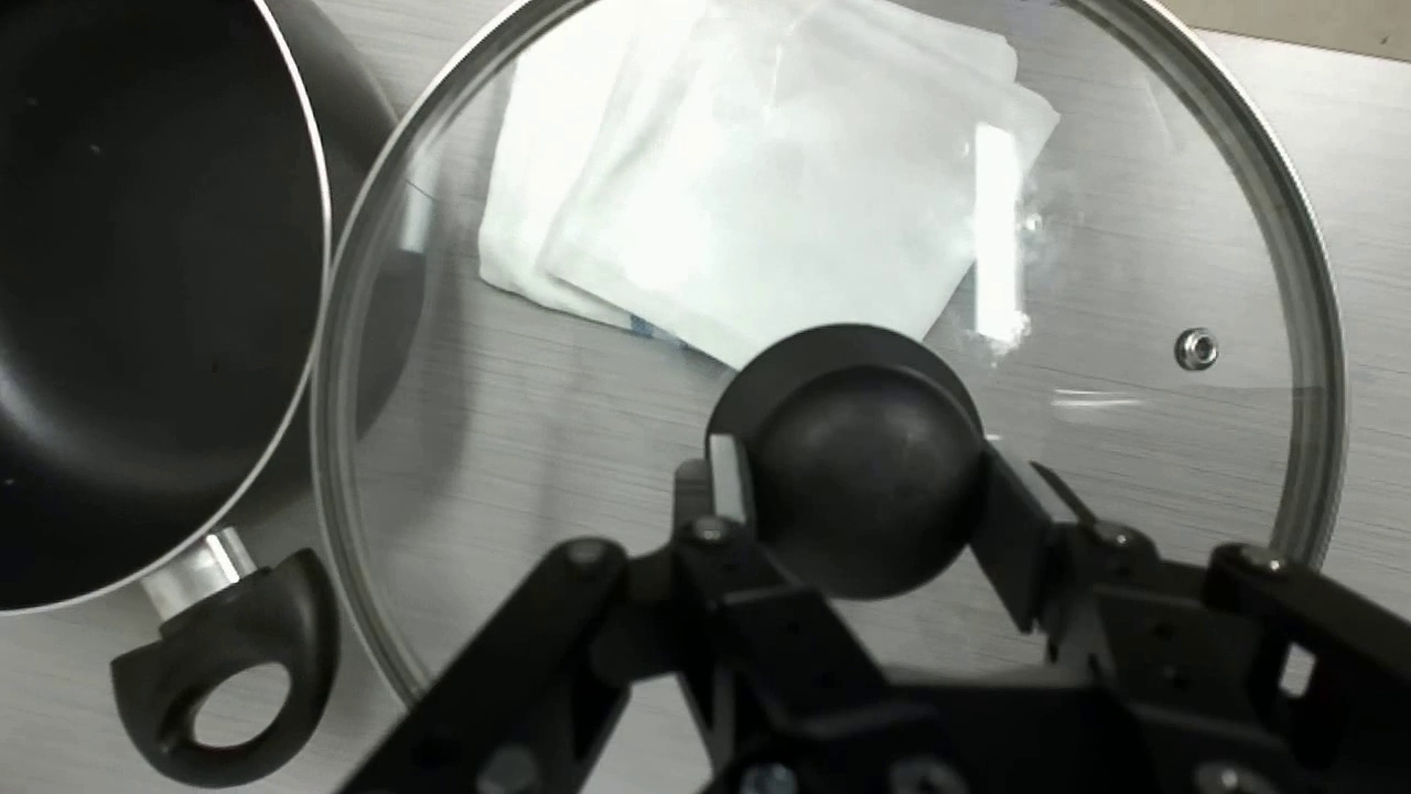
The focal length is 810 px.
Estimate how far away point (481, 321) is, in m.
0.337
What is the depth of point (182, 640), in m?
0.250
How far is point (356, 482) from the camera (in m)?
0.203
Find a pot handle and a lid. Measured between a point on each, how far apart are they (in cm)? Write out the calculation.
Pot handle: pixel (247, 619), depth ≈ 24.8 cm
Lid: pixel (982, 174), depth ≈ 30.5 cm
Offset in the image plane ≈ 28.8 cm
Depth offset = 30.5 - 24.8 = 5.7 cm
Total distance = √(offset in the image plane² + depth offset²) = √(28.8² + 5.7²) = 29.4 cm
